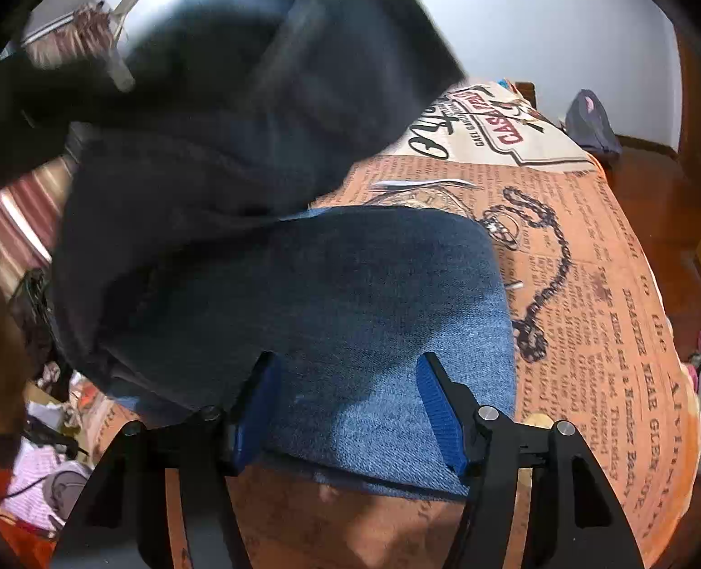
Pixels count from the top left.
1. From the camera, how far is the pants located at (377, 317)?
14.3 centimetres.
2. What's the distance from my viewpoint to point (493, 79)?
106.6 centimetres.
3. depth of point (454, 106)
38.6 centimetres.
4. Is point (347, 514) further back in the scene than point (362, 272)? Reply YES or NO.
NO.
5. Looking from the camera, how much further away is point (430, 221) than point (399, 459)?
8.3 centimetres.
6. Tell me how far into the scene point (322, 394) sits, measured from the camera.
11.7 centimetres.
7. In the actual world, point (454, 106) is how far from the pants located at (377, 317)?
43.4 centimetres.
